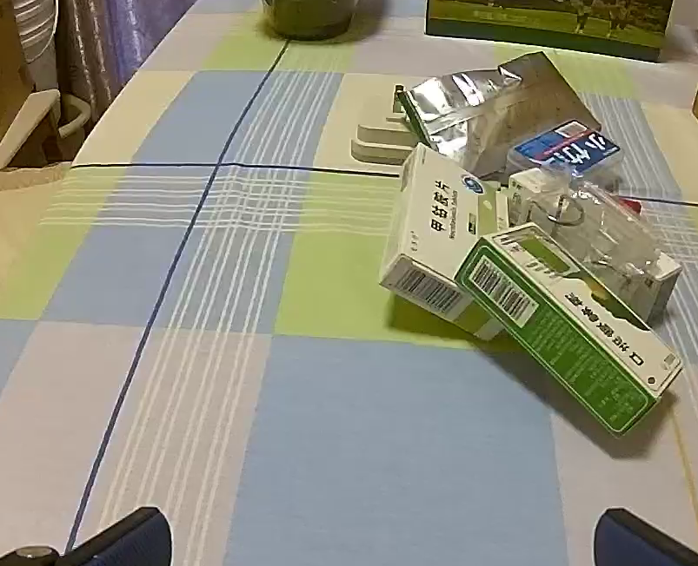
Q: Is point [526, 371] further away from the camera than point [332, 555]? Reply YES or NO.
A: YES
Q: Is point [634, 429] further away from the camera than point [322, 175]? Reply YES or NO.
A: NO
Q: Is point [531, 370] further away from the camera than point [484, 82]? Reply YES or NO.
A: NO
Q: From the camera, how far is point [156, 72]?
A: 61.5 cm
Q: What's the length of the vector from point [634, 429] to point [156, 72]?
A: 54.4 cm
